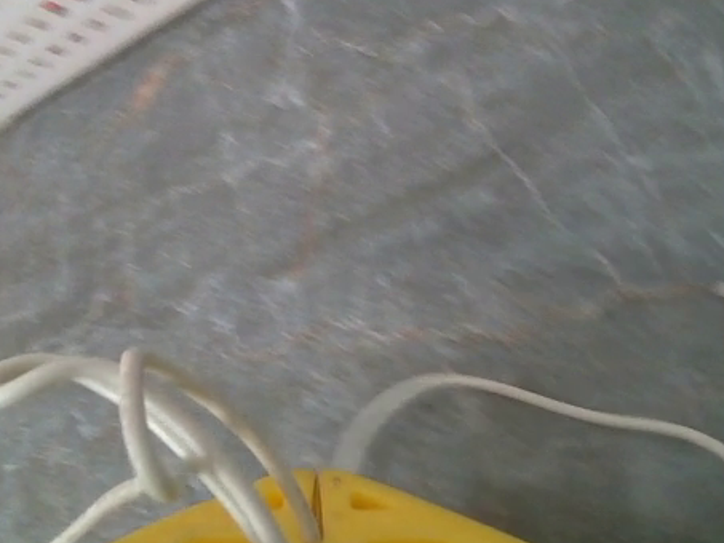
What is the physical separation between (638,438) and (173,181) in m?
0.14

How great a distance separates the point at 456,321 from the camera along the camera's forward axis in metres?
0.12

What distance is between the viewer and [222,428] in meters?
0.14

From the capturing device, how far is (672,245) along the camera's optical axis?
10.2cm

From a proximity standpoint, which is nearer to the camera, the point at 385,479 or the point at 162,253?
the point at 385,479

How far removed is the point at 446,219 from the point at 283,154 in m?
0.05

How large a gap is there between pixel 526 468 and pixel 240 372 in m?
0.07

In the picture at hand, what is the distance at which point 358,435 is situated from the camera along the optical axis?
12.4 cm

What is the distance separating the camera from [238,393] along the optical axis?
0.473ft

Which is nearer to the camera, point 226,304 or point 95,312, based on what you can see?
point 226,304

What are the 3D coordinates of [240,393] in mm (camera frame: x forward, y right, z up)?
(144, -28, -28)

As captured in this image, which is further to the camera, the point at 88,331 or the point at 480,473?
the point at 88,331

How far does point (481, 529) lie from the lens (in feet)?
0.24

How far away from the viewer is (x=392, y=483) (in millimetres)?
117

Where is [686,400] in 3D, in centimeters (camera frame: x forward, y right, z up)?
(9.5, 4.8, -1.9)

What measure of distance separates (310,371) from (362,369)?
0.043 feet

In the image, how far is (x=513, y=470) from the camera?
10.6 cm

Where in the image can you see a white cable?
(173, 427)
